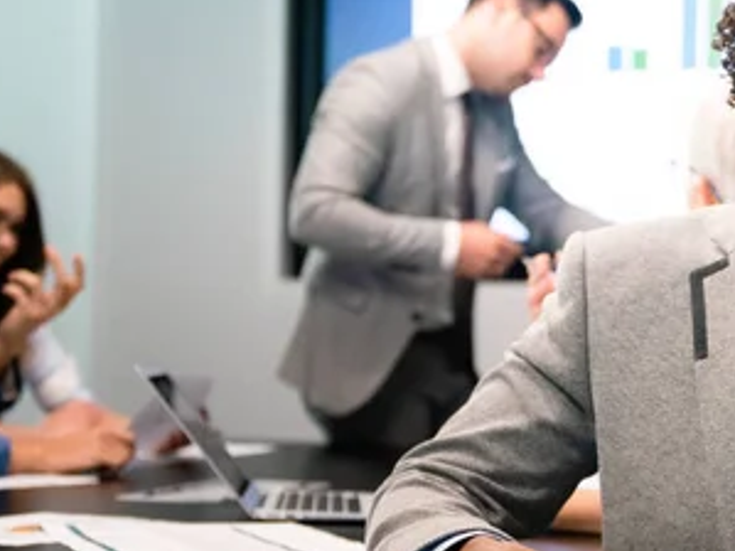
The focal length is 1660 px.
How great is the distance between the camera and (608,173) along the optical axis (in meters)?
4.53

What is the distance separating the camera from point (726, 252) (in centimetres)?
169

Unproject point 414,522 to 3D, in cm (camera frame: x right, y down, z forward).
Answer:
(5, 24, 161)

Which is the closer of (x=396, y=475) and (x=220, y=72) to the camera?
(x=396, y=475)

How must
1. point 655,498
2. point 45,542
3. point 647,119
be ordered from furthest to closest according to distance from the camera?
point 647,119, point 45,542, point 655,498

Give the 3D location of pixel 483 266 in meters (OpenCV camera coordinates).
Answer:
(0.32, -0.02, 4.61)

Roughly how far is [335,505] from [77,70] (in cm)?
312

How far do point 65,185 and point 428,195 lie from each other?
1.29 meters

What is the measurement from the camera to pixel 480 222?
464 centimetres

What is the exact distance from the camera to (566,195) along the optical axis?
4572 millimetres

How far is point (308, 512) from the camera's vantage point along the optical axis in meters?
2.33

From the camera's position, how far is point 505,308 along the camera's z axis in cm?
459

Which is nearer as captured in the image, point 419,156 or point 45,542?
point 45,542

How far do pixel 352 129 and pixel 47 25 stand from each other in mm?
1176

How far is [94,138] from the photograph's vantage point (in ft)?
17.2

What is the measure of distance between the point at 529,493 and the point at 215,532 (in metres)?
0.55

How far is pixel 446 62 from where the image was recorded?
4664mm

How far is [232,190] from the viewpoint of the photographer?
5056mm

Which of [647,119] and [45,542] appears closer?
[45,542]

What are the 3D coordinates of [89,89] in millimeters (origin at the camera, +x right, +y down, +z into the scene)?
(-863, -576, 5250)

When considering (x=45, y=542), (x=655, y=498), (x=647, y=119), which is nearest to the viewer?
(x=655, y=498)

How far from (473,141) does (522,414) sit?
2.95 meters

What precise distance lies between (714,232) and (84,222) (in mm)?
3751
